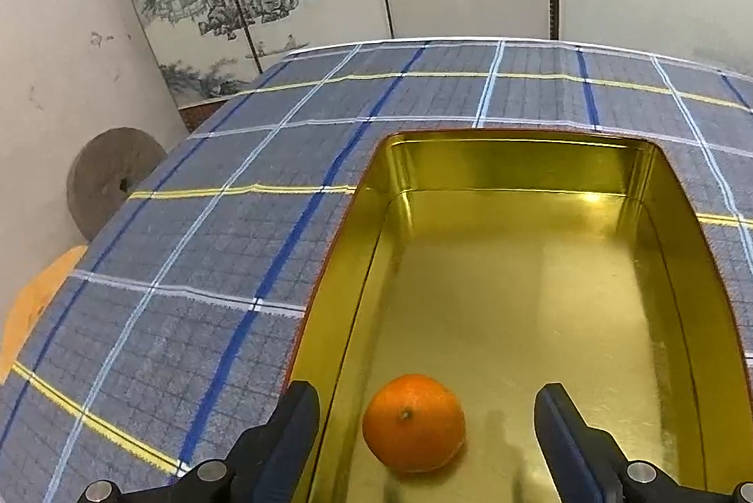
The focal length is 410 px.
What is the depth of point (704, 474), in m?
0.137
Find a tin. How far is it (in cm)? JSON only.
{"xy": [558, 161], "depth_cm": 24.7}
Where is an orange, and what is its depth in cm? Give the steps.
Location: (415, 422)
Edges: (373, 454), (457, 398)
Apparent size = sqrt((457 - 373)^2 + (454 - 398)^2) = 101 px
Real size: about 3.9 cm
Depth = focal length * real size / apparent size = 410 * 3.9 / 101 = 15.8 cm
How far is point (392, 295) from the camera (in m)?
0.227
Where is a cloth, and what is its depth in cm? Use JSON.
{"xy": [188, 296], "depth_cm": 24.9}
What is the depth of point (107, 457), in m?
0.175
